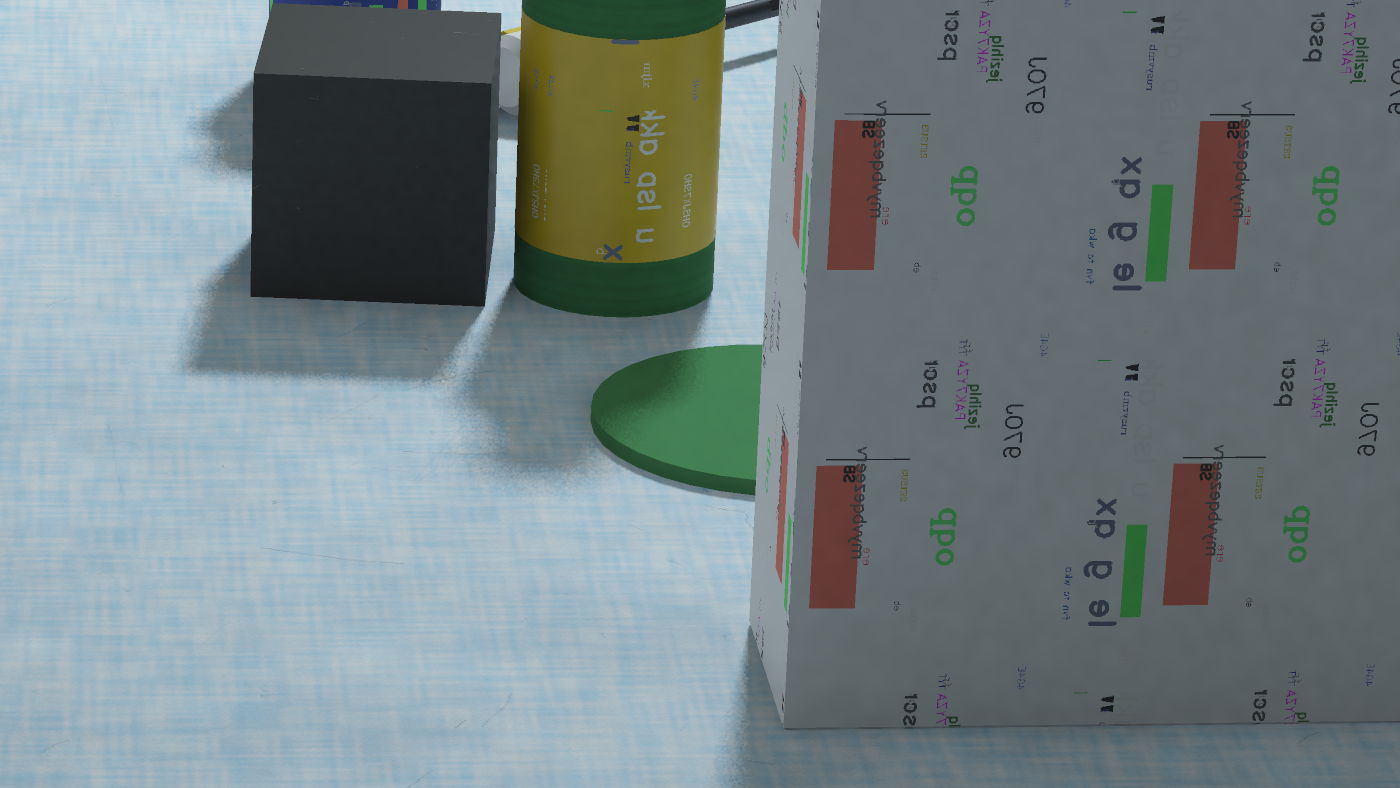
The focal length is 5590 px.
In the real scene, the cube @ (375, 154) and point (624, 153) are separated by 0.06 m, point to point.
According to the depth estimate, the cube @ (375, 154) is 1.44 m from the camera.
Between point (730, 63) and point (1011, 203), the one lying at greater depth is point (730, 63).
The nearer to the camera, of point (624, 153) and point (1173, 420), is point (1173, 420).
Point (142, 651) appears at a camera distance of 1.24 m.
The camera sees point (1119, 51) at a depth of 1.16 m.
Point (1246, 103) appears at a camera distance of 1.17 m.
